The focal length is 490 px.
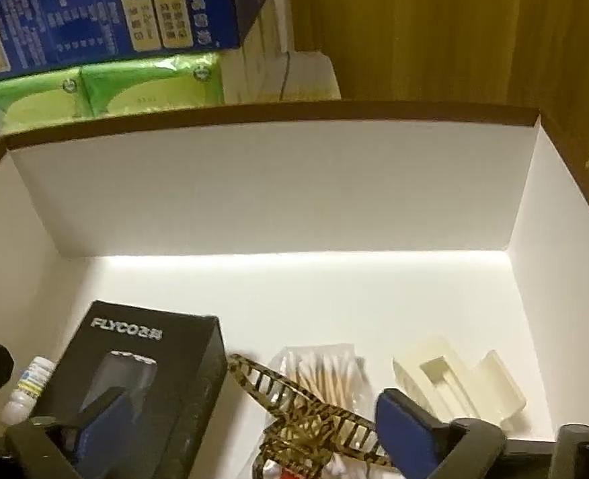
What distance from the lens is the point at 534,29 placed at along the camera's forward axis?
22.73 inches

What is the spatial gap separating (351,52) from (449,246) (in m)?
0.355

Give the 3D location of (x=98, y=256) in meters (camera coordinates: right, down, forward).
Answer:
(-0.143, 0.011, 0.352)

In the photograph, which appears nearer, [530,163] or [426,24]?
[530,163]

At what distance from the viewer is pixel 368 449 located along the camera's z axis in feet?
0.728

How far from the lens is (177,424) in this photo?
0.214 metres

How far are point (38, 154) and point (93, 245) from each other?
3.28 inches

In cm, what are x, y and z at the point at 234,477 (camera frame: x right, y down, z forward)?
(-2.8, 11.9, 23.4)

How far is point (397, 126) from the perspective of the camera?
27.1 centimetres

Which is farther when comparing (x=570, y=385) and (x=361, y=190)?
(x=361, y=190)

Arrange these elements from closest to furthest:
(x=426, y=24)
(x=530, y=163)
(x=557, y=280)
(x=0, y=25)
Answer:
(x=557, y=280)
(x=530, y=163)
(x=0, y=25)
(x=426, y=24)

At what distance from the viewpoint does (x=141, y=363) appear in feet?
0.772

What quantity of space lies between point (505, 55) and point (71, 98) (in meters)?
0.532

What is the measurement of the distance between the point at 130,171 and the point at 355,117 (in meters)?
0.138

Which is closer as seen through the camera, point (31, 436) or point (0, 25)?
point (31, 436)

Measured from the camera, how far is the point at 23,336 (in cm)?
29.5

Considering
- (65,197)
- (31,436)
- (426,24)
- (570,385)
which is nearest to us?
(31,436)

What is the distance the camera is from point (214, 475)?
0.767ft

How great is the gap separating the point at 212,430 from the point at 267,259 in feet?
0.415

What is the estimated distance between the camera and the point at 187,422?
0.225 metres

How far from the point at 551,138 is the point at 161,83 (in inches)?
11.61

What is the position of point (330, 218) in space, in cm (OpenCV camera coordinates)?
(2.3, -1.3, 31.9)

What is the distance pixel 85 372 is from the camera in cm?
23.3
